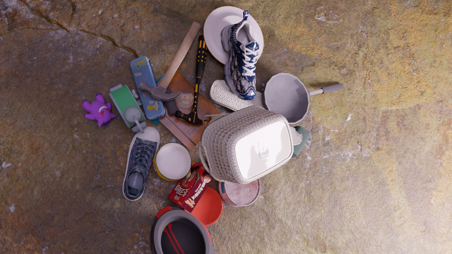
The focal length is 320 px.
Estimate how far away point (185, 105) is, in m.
1.056
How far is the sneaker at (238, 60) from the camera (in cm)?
102.8
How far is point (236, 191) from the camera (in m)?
1.010
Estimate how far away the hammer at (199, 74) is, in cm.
107.0
